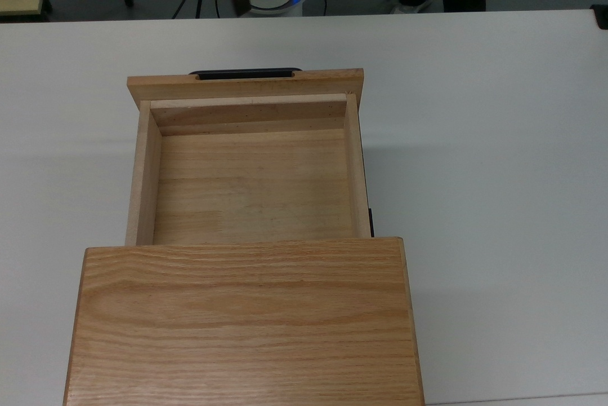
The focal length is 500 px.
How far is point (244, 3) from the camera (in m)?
0.575
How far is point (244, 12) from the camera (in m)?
0.584
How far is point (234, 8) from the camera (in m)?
0.581
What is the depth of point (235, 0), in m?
0.573
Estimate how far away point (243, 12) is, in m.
0.592
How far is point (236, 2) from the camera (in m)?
0.576
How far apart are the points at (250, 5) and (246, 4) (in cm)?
0.5
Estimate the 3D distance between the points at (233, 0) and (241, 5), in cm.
1.1
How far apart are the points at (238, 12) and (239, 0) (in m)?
0.020
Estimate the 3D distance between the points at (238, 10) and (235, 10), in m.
0.005
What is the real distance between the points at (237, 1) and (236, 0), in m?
0.002
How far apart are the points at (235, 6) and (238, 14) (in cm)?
1.2
